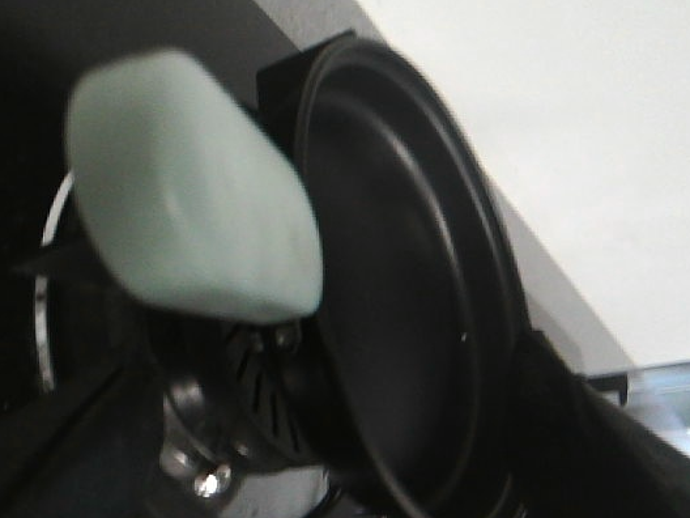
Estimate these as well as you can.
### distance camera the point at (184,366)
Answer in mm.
197 mm

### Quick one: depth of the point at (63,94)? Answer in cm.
20.3 cm

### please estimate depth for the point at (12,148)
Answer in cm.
18.5 cm

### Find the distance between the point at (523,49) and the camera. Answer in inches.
19.0 in

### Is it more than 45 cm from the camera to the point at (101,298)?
No

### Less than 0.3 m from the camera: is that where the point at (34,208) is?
Yes

